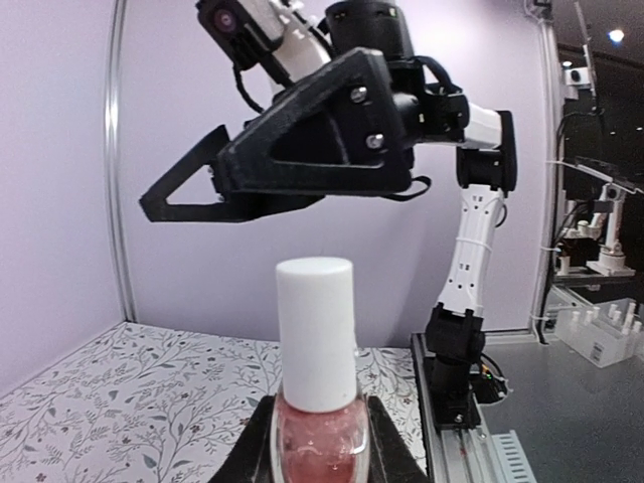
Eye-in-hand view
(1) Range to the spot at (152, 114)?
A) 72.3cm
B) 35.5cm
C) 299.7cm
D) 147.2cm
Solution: A
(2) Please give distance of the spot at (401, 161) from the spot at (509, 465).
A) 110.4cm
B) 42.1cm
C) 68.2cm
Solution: B
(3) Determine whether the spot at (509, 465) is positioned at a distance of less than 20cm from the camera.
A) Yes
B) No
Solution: B
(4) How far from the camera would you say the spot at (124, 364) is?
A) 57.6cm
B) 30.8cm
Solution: A
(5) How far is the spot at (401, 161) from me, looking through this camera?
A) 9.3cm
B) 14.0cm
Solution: B
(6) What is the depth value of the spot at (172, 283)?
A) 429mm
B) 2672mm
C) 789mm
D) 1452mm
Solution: C
